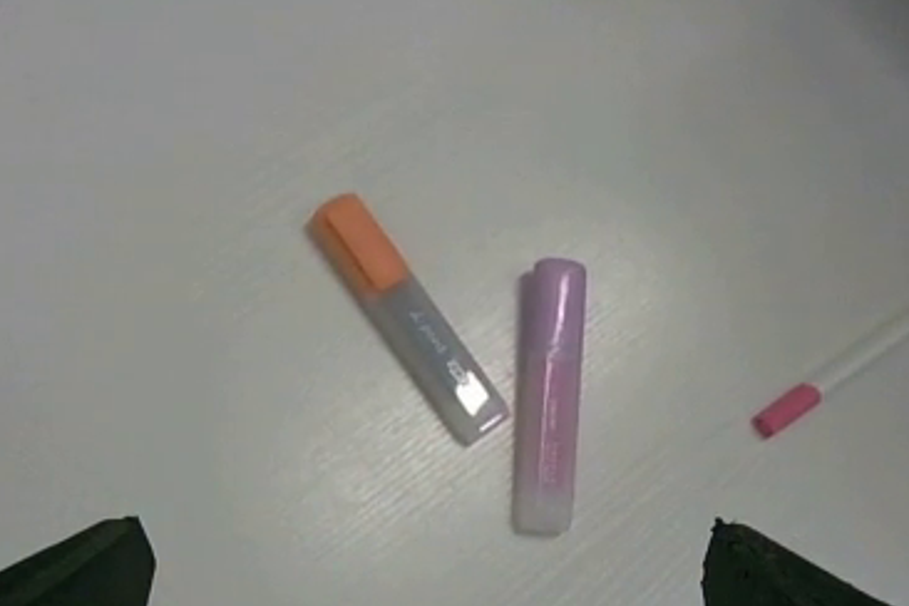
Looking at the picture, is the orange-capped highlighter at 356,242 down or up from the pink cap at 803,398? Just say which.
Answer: Up
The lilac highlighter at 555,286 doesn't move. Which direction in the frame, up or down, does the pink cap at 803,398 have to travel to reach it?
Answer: Up
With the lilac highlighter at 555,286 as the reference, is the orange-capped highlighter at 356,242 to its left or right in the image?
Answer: Left
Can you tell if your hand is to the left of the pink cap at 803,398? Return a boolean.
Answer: True
